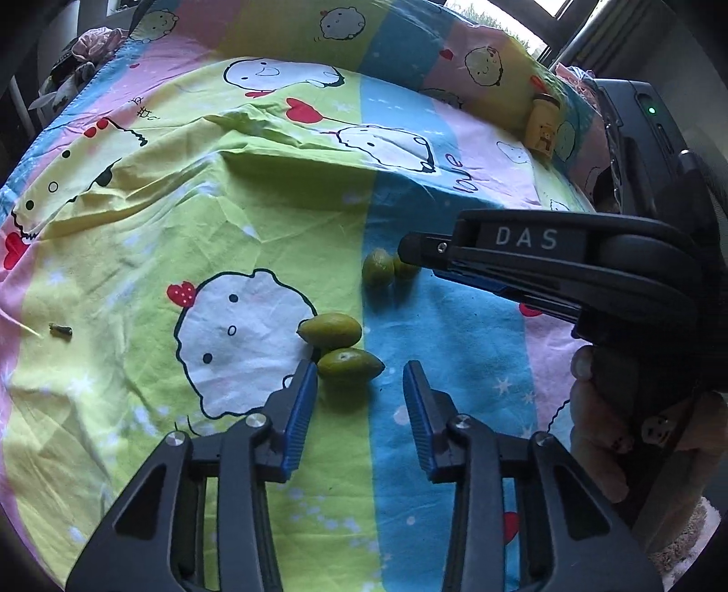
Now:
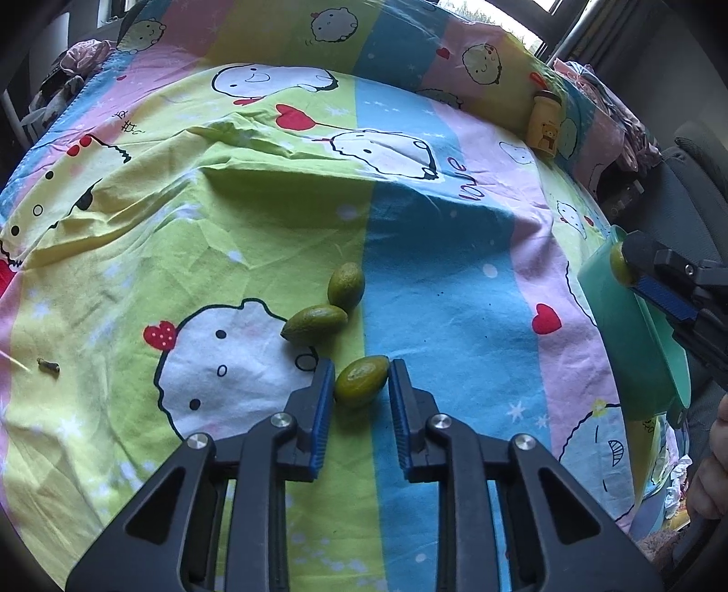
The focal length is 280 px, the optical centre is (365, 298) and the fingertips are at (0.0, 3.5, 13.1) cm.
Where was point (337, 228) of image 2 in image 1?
[341, 211]
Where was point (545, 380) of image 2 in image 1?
[531, 359]
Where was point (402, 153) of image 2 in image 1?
[403, 148]
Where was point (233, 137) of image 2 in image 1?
[247, 126]
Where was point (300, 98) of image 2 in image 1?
[308, 93]
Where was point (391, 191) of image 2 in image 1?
[391, 180]
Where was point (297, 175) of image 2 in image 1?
[308, 161]
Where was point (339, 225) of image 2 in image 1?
[343, 208]
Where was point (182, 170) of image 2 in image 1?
[200, 153]
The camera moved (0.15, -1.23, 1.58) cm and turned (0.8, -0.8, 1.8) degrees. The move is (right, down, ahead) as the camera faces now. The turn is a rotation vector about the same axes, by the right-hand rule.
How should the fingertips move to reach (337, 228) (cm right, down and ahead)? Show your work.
Same point in image 1: (341, 211)
Lens distortion: too large to triangulate
Estimated depth ≈ 15.5 cm
Right of the camera = (x - centre x) · depth / focal length = (337 - 365) · 15.5 / 280 = -1.6 cm
Down from the camera = (y - centre y) · depth / focal length = (228 - 298) · 15.5 / 280 = -3.9 cm
From the fingertips = (right, down, depth) - fingertips = (-1.6, -3.9, 15.5) - (0.0, 3.5, 13.1) = (-1.6, -7.4, 2.4) cm
Would the fingertips close on that exact spot? no
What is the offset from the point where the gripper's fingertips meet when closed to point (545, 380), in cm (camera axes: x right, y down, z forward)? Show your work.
Same point in image 1: (531, 359)
Lens distortion: too large to triangulate
Estimated depth ≈ 15.2 cm
Right of the camera ≈ 12.0 cm
Down from the camera ≈ 5.5 cm
From the fingertips = (right, down, depth) - fingertips = (12.0, 5.5, 15.2) - (0.0, 3.5, 13.1) = (12.0, 2.0, 2.1) cm
Would the fingertips close on that exact spot? no
